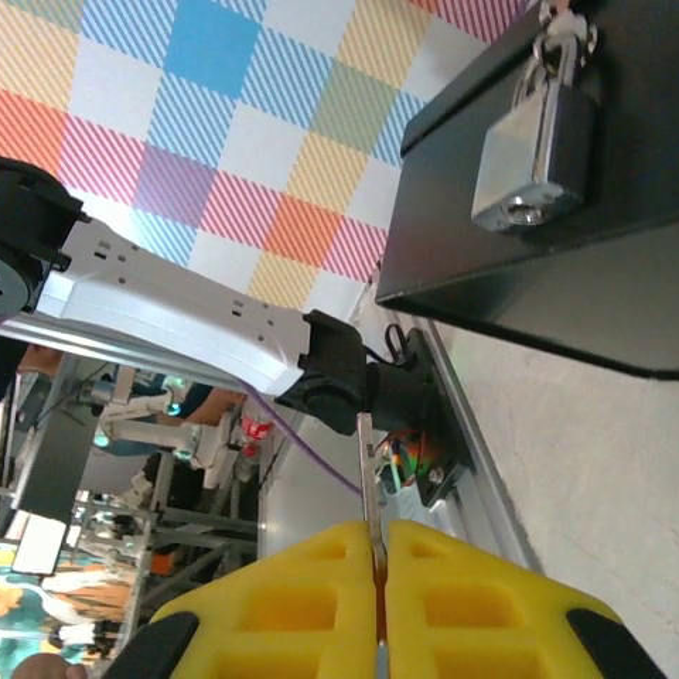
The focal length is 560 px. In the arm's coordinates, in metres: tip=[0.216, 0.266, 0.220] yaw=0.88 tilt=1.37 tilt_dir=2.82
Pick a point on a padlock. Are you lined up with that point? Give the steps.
Padlock: at (535, 154)
Going straight down, the gripper lands: right of the image
Gap right in the image ≈ 0.039 m (measured parallel to the ground, though from here the point appears left of the landing spot)
Gap up in the image ≈ 0.079 m
Image right, in the arm's axes = (cos(yaw), sin(yaw)) = (cos(0.88), sin(0.88)) = (0.637, 0.771)
Image up, in the arm's axes = (-sin(yaw), cos(yaw)) = (-0.771, 0.637)
Move = gap right × image right + gap up × image up = 0.039 × (0.637, 0.771) + 0.079 × (-0.771, 0.637) = (-0.036, 0.080) m
Goal = tip + move = (0.216, 0.266) + (-0.036, 0.080) = (0.180, 0.346) m
Length of the move = √((-0.036)² + 0.080²) = 0.088 m
Lined up (within 0.02 m)? 0.088 ≥ 0.02, so no
